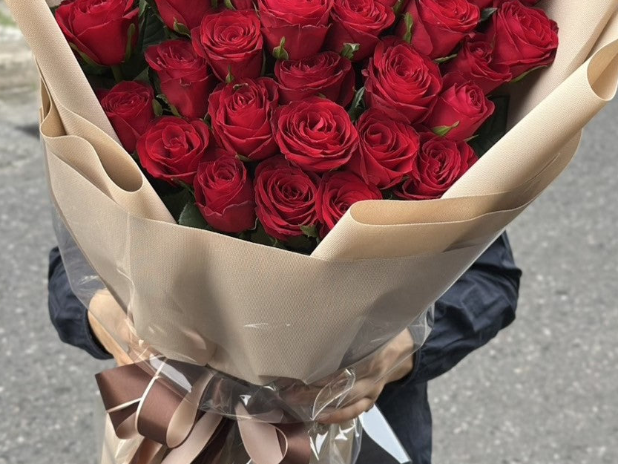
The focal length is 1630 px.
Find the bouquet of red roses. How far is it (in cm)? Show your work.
Location: (302, 30)
Edge pixels: (60, 25), (557, 38)
Span in the image = √((557 − 60)² + (38 − 25)²) = 497 px
Physical span ≈ 33.1 cm
Depth = focal length × physical span ÷ span in the image = 1630 × 33.1 ÷ 497 = 108.6 cm
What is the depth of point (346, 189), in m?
1.049
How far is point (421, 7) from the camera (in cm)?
108.6
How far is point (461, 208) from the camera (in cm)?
100.7
